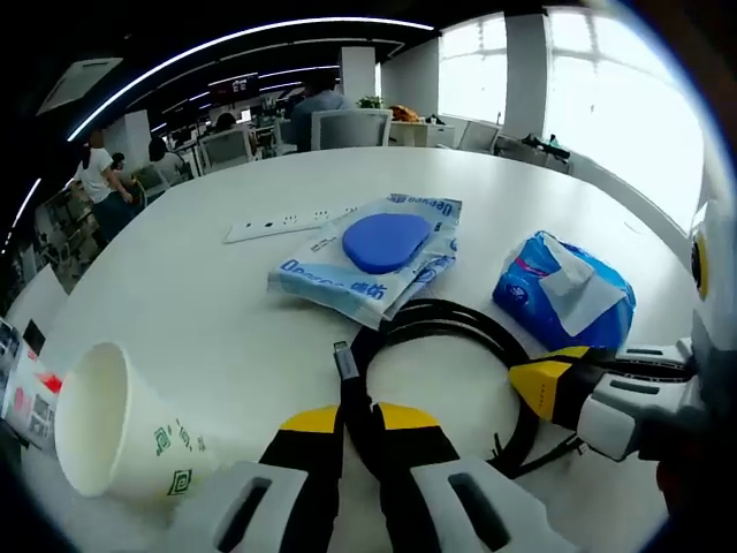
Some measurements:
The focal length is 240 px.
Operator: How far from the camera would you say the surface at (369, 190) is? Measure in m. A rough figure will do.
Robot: It's about 0.41 m away.
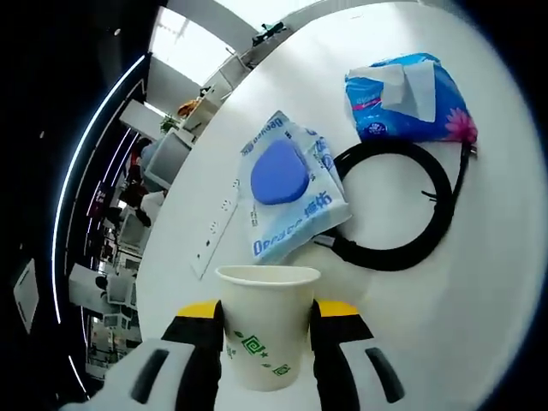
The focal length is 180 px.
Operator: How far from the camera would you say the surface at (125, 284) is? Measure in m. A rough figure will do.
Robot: It's about 1.97 m away.
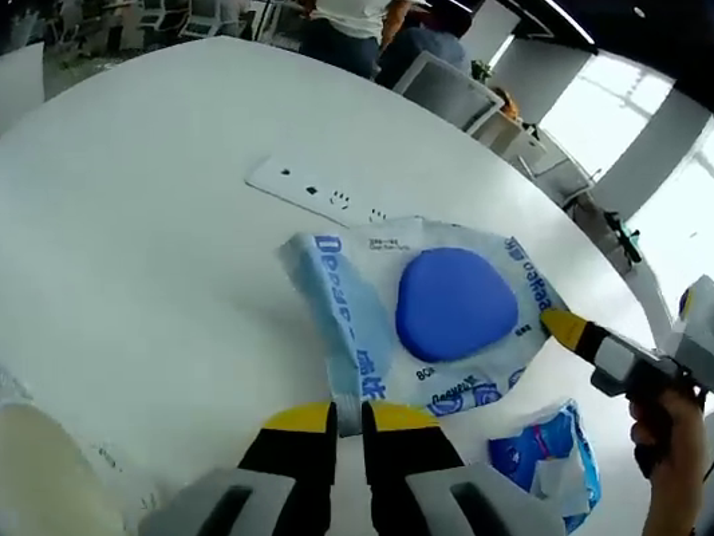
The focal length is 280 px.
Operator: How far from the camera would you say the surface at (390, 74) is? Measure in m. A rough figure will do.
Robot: It's about 0.99 m away.
